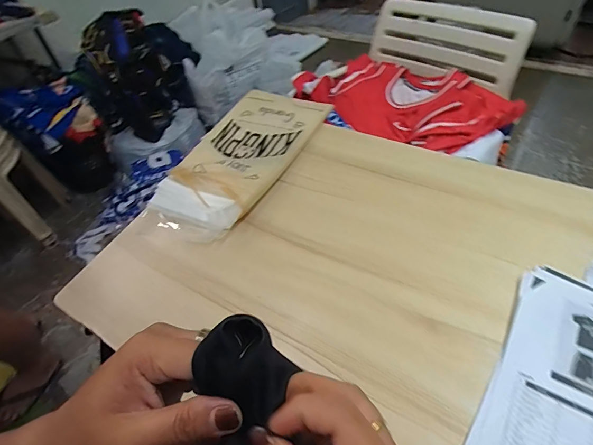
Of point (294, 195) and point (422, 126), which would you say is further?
point (422, 126)

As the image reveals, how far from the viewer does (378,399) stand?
434 mm

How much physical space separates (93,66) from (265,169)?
134.7cm

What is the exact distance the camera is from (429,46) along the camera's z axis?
1012 mm

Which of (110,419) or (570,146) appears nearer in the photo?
(110,419)

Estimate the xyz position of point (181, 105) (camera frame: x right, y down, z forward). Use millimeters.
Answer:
(-607, -618, 1845)

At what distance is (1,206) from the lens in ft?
4.71

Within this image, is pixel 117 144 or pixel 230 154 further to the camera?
pixel 117 144

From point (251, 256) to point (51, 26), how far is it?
1.84m

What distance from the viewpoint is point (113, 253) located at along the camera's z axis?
63.8 cm

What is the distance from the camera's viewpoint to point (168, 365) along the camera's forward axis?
18.4 cm

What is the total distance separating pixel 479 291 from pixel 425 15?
2.768 ft

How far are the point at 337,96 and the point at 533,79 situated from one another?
169.6cm

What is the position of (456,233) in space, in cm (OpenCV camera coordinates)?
(27.6, 2.0, 60.0)

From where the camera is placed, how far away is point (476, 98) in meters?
0.87

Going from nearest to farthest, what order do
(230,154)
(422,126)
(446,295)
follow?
(446,295)
(230,154)
(422,126)

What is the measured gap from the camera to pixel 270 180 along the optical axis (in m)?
0.68

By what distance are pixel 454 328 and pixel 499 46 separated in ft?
2.49

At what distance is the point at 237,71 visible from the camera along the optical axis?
1950 millimetres

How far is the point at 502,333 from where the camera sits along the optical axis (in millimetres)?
452

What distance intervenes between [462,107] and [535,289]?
0.55m

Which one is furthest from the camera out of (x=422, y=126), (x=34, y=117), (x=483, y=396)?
(x=34, y=117)

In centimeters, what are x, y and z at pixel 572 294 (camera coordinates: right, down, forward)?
(36.3, 9.5, 45.9)
